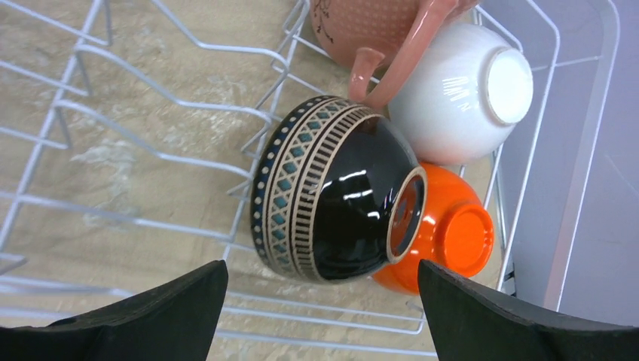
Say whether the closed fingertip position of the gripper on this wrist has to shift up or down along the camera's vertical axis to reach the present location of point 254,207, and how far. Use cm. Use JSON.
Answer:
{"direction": "up", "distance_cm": 2.5}

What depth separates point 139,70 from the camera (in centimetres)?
20.4

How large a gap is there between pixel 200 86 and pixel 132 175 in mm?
72

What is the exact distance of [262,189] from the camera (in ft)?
0.50

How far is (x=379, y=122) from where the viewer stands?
16.7 centimetres

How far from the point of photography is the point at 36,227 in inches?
7.30

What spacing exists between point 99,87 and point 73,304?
132 mm

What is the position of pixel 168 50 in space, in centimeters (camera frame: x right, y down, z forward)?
(-10.2, -8.7, 21.0)

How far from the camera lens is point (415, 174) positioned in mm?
167

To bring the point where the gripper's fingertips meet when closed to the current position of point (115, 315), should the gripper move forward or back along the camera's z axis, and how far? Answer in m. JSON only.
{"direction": "back", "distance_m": 0.070}

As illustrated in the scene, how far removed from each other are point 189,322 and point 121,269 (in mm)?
135

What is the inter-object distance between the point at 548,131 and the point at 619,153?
66mm

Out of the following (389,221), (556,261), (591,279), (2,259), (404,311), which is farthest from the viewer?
(591,279)

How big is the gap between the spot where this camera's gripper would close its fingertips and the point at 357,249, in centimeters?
2.0

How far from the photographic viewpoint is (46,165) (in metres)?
0.19

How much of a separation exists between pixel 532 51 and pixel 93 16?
400mm

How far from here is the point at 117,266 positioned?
8.06 inches

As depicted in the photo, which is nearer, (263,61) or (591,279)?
(263,61)

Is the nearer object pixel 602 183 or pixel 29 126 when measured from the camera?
pixel 29 126

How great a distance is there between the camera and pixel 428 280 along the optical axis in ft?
0.42

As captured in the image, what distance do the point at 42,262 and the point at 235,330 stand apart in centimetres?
12.8

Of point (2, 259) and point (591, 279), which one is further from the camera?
point (591, 279)

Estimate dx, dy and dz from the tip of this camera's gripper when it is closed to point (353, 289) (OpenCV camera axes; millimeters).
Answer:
(26, 56, 139)

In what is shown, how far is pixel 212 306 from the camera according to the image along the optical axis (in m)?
0.12

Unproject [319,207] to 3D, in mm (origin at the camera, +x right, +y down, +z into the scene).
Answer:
(-3, 10, 146)

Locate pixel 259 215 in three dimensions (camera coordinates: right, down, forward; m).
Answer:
(-0.031, 0.015, 0.155)

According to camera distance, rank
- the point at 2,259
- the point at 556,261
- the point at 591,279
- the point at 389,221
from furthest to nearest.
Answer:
the point at 591,279 > the point at 556,261 > the point at 2,259 > the point at 389,221
